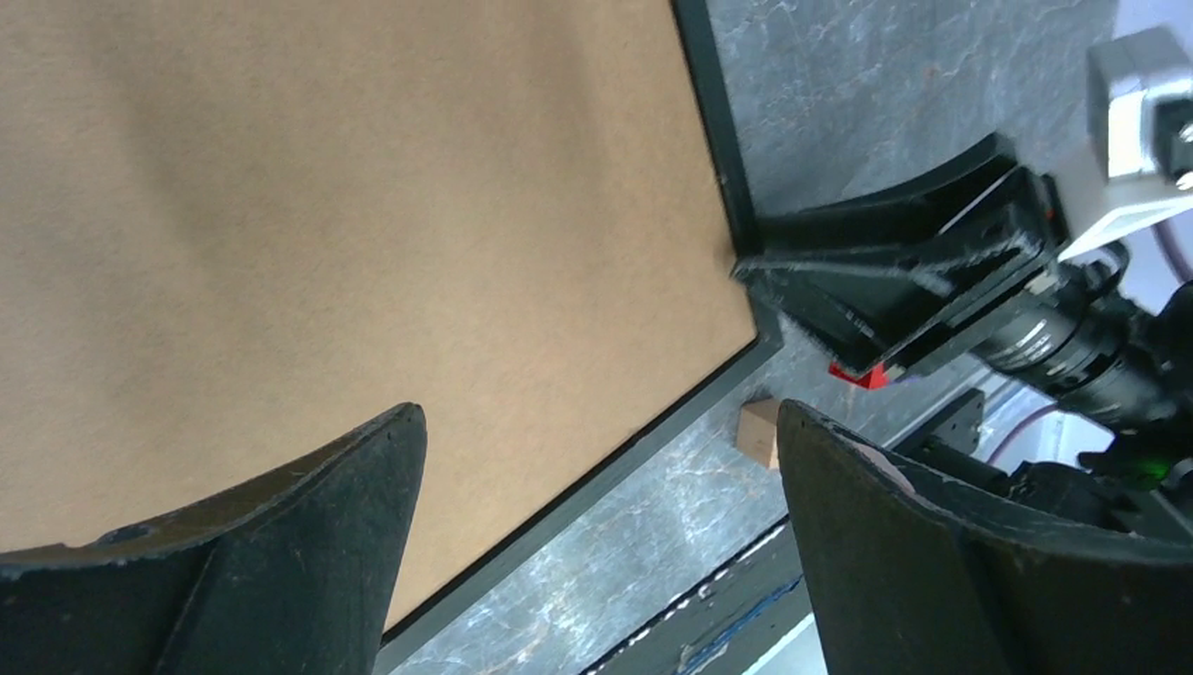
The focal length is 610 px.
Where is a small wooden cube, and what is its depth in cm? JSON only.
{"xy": [760, 414], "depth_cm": 36.2}
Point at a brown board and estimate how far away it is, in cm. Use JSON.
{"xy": [362, 204], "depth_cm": 21.6}
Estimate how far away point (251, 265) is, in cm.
20.3
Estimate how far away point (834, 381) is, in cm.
41.6
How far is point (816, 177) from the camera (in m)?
0.346
